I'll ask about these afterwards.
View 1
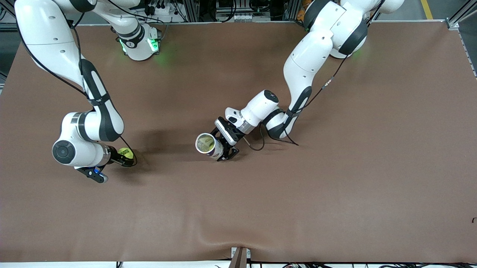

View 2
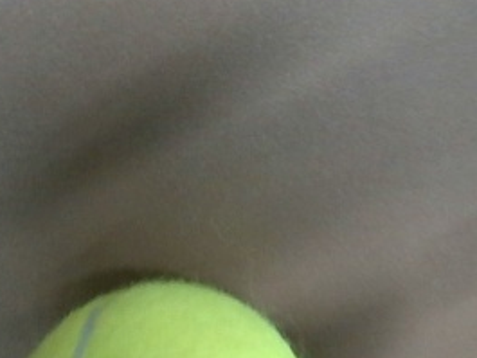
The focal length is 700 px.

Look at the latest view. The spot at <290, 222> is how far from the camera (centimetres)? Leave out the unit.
17.5

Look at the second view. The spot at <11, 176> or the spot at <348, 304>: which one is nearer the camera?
spot at <11, 176>

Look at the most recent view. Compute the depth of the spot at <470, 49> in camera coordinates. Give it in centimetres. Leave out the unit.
16.6

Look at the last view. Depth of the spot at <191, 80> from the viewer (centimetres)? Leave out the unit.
15.9

